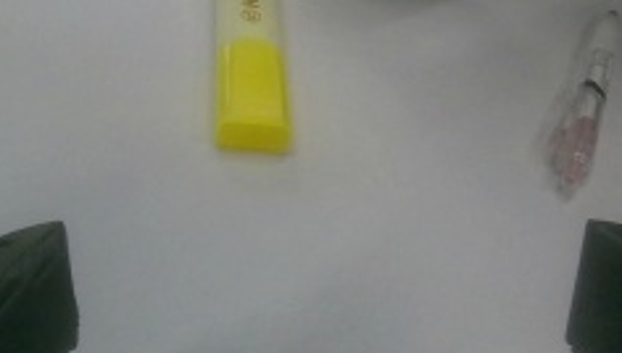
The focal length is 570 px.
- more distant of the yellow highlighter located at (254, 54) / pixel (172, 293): The yellow highlighter located at (254, 54).
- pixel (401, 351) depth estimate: 0.15m.
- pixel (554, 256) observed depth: 0.19m.
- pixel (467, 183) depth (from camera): 0.20m.
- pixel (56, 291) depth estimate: 0.08m.
